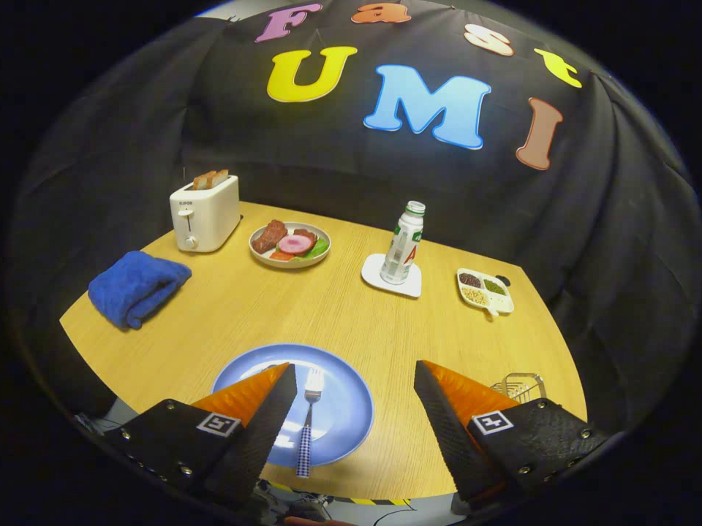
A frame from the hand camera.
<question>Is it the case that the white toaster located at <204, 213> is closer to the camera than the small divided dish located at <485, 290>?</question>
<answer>yes</answer>
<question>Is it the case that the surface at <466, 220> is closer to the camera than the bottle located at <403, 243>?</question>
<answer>no</answer>
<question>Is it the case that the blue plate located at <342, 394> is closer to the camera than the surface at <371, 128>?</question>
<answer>yes</answer>
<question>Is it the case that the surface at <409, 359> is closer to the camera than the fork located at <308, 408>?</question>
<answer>no</answer>
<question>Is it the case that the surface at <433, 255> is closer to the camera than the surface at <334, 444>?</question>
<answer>no</answer>
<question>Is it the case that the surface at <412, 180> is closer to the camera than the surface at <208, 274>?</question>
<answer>no</answer>
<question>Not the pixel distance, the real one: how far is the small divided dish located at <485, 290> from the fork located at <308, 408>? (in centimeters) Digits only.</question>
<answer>51</answer>
